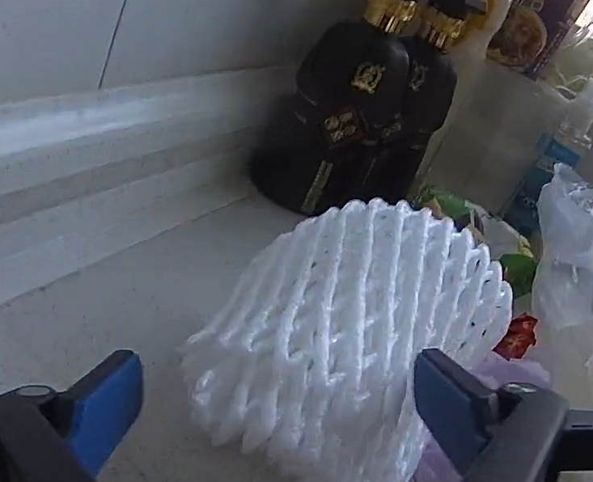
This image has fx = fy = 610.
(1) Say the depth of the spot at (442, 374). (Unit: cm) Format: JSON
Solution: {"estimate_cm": 12.1}
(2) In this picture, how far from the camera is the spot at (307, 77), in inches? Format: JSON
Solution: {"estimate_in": 12.6}
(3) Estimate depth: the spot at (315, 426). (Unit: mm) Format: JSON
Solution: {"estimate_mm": 136}
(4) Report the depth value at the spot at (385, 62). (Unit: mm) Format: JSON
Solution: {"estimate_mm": 303}
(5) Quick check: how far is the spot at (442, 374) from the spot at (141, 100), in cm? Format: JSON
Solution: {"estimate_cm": 16.8}
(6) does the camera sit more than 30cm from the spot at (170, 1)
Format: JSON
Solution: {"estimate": false}
